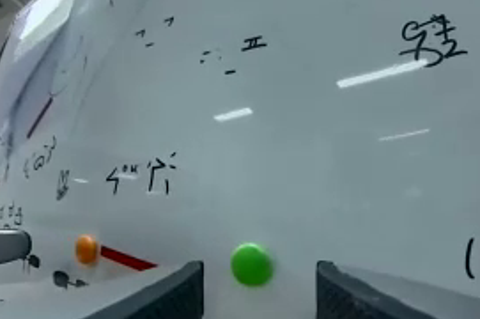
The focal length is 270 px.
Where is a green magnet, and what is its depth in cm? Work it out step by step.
Location: (252, 264)
Edge pixels: (235, 249), (266, 281)
Size in pixels = √((266 - 235)² + (281 - 249)²) = 45 px
Real size ≈ 3.1 cm
Distance from the camera = focal length · real size / size in pixels = 270 · 3.1 / 45 = 18.6 cm
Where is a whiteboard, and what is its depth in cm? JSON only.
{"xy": [378, 57], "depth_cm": 19.0}
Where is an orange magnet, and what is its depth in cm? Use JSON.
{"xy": [87, 248], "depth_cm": 22.8}
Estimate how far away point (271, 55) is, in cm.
22.5
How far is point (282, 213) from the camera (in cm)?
18.1
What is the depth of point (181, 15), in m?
0.289
